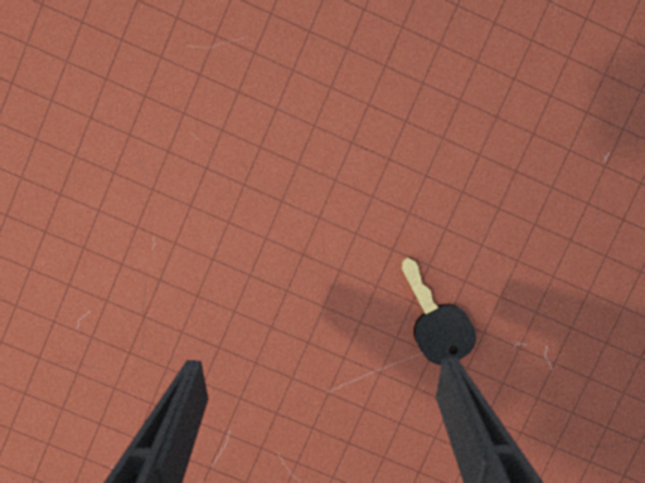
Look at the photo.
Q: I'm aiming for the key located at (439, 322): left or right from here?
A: Right for the key located at (439, 322).
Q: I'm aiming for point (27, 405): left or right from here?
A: Left for point (27, 405).
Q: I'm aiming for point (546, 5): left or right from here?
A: Right for point (546, 5).
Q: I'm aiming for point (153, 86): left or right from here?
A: Left for point (153, 86).
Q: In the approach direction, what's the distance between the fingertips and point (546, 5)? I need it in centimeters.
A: Looks like 11.2 cm.
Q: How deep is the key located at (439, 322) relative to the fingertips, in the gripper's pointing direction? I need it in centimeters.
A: About 5.3 cm.
